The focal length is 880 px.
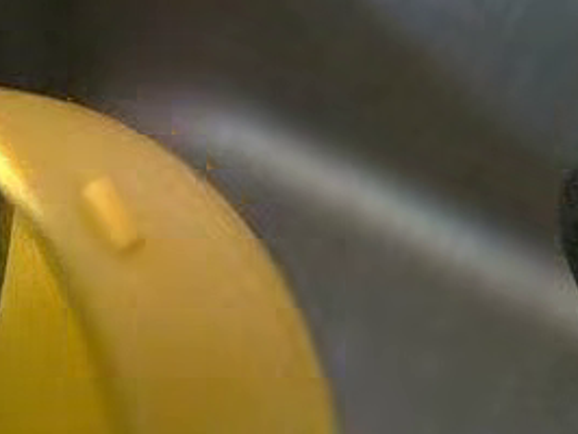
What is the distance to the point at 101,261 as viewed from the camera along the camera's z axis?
84 millimetres

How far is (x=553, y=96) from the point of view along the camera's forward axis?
1.037 ft

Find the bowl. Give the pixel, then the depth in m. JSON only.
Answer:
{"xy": [142, 354], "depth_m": 0.082}

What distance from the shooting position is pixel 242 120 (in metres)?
0.354

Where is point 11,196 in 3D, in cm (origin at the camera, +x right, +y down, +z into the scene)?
(-2.8, -0.2, 8.6)

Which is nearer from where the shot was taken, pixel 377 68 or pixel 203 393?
pixel 203 393

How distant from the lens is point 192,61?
339 mm

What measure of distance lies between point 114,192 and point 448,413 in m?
0.258

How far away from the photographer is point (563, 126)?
32.2 centimetres

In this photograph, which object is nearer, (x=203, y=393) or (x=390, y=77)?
(x=203, y=393)

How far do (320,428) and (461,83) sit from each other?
0.784 feet

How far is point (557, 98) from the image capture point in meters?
0.316

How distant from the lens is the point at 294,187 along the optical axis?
359mm

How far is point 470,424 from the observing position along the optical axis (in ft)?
1.075

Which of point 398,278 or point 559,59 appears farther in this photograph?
point 398,278

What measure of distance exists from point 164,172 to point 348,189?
0.260 metres

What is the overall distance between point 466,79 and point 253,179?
0.310 feet

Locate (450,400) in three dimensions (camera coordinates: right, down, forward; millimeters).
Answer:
(59, 66, 331)
